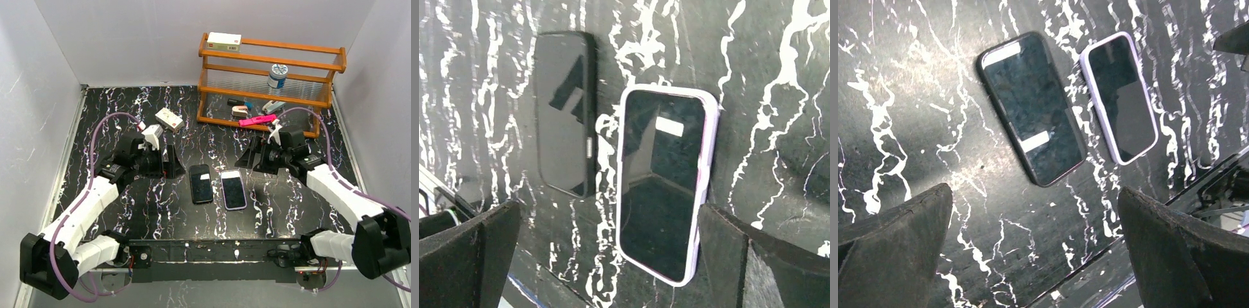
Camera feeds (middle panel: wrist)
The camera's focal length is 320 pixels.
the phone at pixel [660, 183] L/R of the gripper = right
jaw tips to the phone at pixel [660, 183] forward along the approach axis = 0.063 m
